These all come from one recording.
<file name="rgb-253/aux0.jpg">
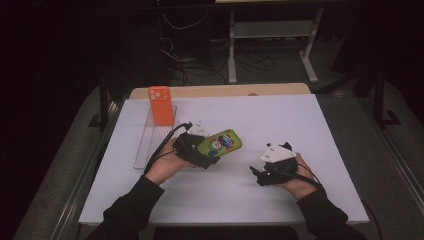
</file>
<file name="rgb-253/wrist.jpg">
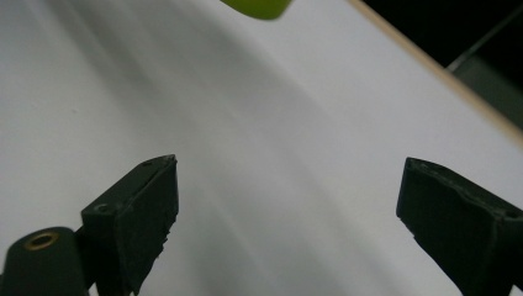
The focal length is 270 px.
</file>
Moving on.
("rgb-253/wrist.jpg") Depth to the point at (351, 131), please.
~22.7 cm.

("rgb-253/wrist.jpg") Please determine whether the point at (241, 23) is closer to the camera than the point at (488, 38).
Yes.

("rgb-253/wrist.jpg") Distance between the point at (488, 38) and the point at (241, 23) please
~153.3 cm.

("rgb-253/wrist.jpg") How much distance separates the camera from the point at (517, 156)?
~29.3 cm.

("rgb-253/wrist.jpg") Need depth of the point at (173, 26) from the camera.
~22.5 cm.

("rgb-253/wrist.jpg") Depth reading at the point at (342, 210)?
~17.9 cm.

